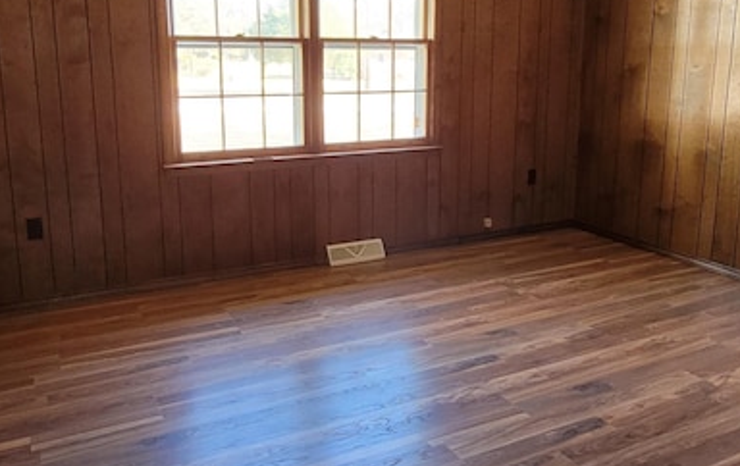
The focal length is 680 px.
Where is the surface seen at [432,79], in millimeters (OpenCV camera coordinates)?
(433, -1055, 4588)

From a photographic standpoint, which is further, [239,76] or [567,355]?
[239,76]

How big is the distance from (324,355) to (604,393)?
4.10 feet

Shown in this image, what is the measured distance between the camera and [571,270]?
14.1 feet

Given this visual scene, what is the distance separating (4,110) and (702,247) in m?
4.15

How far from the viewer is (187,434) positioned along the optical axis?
8.64 feet

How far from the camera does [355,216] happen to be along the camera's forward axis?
15.1 feet

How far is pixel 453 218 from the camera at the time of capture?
16.2 ft

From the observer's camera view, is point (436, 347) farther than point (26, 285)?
No

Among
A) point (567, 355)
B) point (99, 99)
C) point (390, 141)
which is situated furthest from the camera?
point (390, 141)

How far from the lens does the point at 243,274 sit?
4.35 m

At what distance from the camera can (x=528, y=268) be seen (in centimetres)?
436

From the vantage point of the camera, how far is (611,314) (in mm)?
3553

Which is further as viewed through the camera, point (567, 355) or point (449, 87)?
point (449, 87)

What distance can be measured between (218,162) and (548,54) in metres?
2.52

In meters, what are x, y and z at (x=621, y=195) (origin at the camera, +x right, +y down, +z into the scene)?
(1.88, -0.28, 4.88)

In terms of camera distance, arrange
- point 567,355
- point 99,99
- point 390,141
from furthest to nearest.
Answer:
1. point 390,141
2. point 99,99
3. point 567,355

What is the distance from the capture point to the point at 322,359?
10.4ft

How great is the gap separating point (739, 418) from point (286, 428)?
1.72 m

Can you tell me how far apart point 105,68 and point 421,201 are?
84.0 inches

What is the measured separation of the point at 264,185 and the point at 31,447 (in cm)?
206

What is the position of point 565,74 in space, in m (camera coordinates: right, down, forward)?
(1.50, -1.22, 5.01)

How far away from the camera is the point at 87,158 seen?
3909mm
